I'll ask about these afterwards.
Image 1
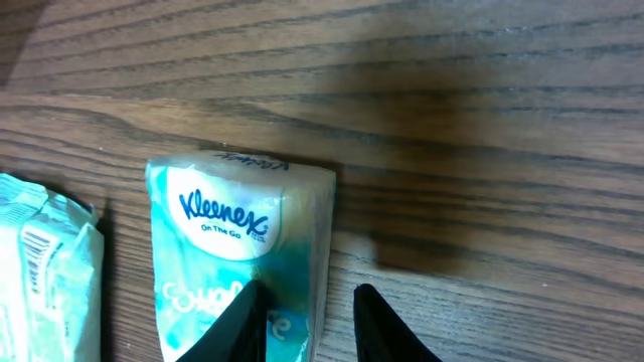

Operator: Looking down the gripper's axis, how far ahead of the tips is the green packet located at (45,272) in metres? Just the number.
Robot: 0.025
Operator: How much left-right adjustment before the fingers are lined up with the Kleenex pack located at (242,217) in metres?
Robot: left: 0.020
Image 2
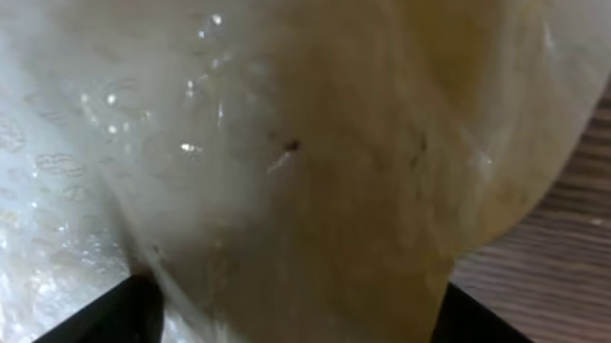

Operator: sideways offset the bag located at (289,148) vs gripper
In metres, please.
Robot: right: 0.001
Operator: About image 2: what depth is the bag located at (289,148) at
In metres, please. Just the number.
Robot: 0.090
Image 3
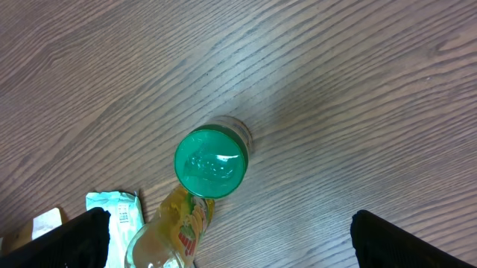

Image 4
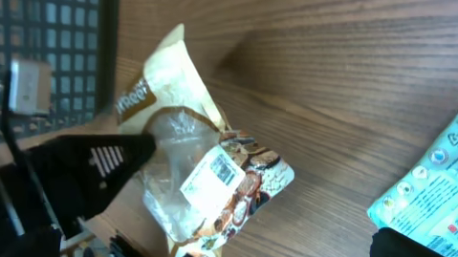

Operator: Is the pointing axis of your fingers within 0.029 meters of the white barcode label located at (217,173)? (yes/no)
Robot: No
